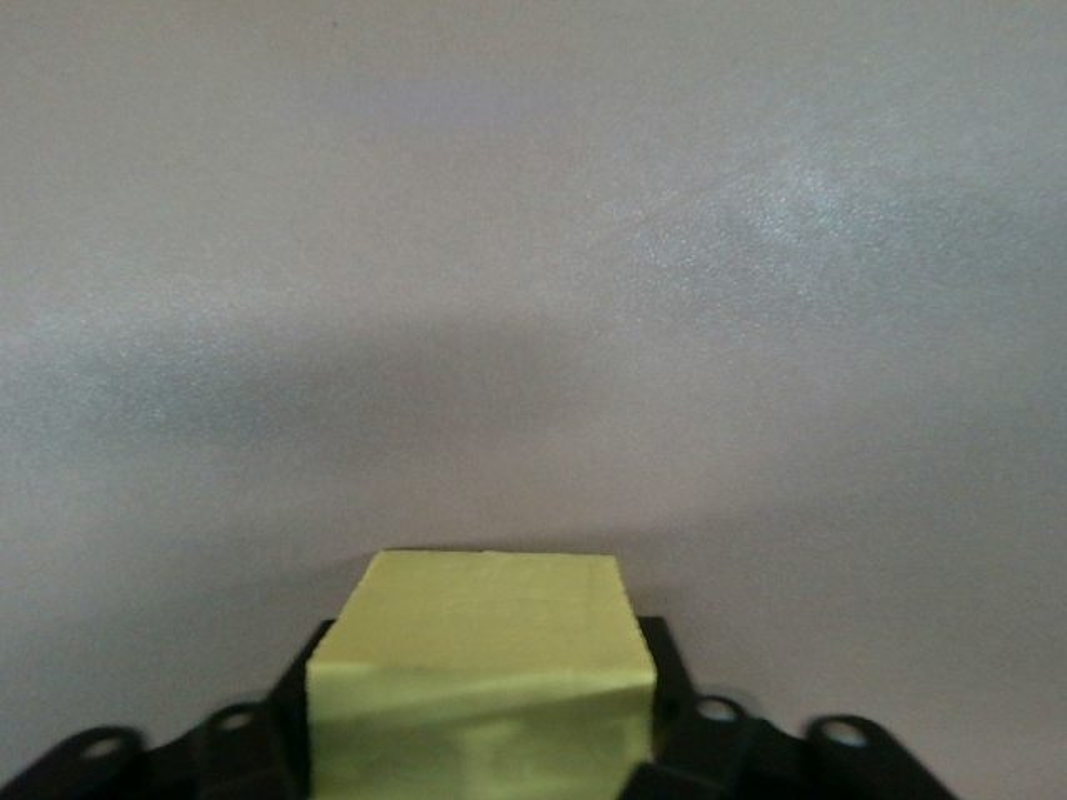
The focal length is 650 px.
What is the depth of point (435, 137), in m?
0.16
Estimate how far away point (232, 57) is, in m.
0.16
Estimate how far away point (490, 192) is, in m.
0.16
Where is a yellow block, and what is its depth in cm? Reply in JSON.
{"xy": [475, 675], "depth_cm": 11.6}
